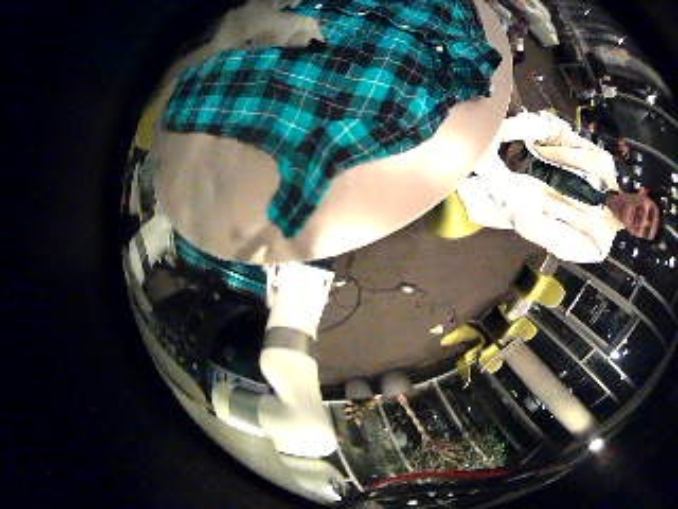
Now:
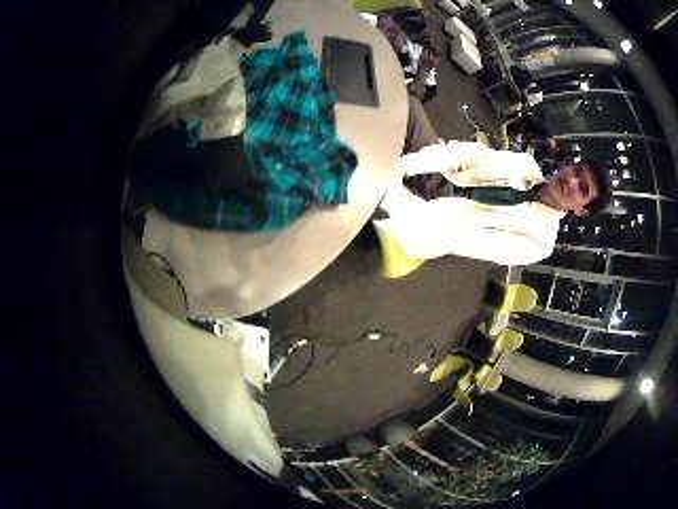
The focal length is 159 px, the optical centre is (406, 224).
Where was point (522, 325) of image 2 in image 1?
[538, 319]
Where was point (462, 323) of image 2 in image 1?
[488, 298]
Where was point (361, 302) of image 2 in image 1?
[405, 254]
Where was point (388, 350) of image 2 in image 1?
[415, 306]
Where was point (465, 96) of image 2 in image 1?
[540, 66]
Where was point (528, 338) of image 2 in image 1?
[540, 334]
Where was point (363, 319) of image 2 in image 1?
[403, 270]
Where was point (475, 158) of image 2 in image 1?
[561, 136]
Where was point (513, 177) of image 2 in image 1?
[592, 172]
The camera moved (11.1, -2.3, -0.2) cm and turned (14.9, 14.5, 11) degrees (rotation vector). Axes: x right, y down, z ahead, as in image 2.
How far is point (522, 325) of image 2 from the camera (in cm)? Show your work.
Match in image 1: (538, 319)
Lens distortion: too large to triangulate
Depth by eye ≈ 246.8 cm
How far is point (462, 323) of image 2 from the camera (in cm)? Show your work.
Match in image 1: (488, 298)
Lens distortion: too large to triangulate
Depth by eye ≈ 199.7 cm
